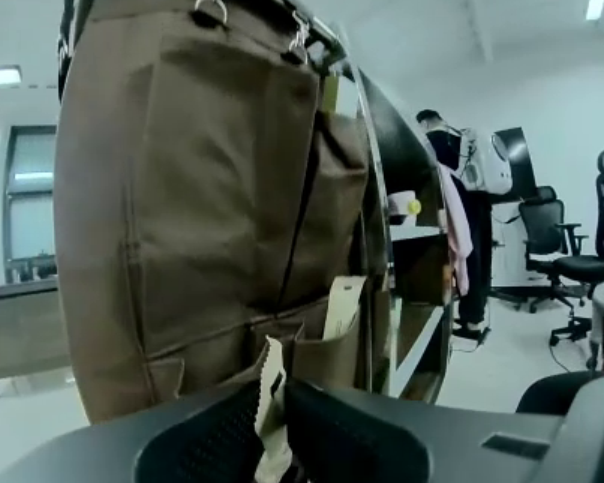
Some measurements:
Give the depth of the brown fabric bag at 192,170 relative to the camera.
Around 4.5 inches
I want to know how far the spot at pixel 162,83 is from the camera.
Around 3.7 inches
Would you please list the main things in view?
In view are a brown fabric item with pockets, a pale strip in a dark gripper, shelves, a pink cloth, a person, office chairs, a window and ceiling lights.
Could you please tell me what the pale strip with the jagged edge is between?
It is between the two dark fingers of the gripper.
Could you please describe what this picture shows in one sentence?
A gripper holds a thin, pale strip with a jagged edge in front of a large brown fabric item with pockets, in a bright room where a person stands in the background near some office chairs.
